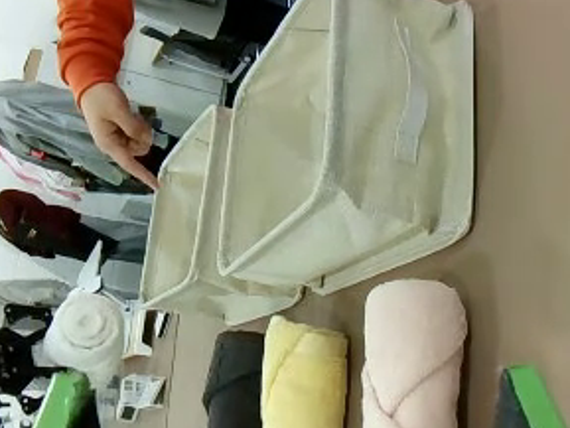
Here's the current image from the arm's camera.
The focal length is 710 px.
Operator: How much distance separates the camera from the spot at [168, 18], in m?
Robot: ~2.452 m
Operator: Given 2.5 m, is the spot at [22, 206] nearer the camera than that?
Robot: no
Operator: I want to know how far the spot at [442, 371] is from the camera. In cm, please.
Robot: ~47.1 cm
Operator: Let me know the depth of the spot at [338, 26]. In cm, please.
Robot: ~52.2 cm
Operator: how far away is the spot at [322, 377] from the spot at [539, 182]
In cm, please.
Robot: ~27.9 cm
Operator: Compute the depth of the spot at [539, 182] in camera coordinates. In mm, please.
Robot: ~466 mm
